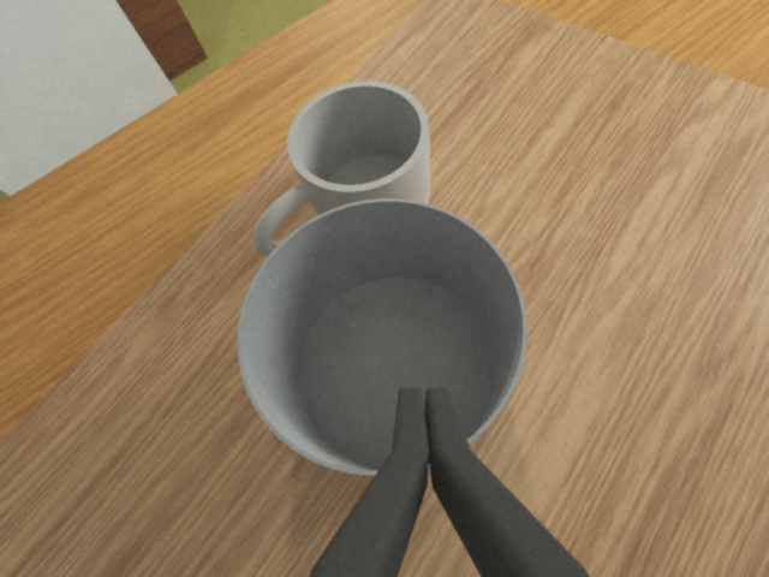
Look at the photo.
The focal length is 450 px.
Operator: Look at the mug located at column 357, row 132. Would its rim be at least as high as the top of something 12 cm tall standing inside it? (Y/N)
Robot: N
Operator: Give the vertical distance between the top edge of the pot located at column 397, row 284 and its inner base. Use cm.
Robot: 7
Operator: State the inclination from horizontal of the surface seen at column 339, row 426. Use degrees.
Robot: 0
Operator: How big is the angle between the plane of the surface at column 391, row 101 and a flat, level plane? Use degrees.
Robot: 90
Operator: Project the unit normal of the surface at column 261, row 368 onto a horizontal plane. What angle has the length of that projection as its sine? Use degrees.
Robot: 88
